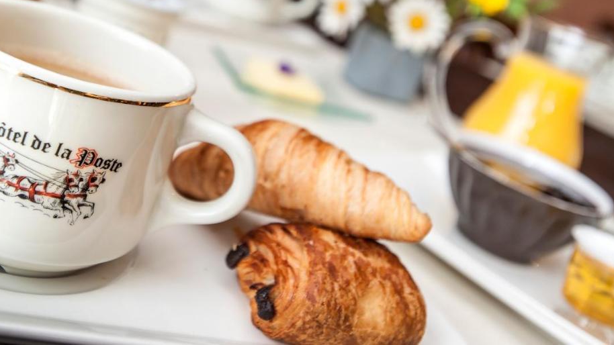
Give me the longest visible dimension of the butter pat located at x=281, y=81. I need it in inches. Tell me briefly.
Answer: About 2.1 inches.
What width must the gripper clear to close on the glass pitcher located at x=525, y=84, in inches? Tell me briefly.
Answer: Looks like 4.1 inches.
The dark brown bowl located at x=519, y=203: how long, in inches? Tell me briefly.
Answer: Maybe 2.9 inches.
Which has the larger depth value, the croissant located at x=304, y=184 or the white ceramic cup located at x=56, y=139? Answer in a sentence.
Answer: That would be the croissant.
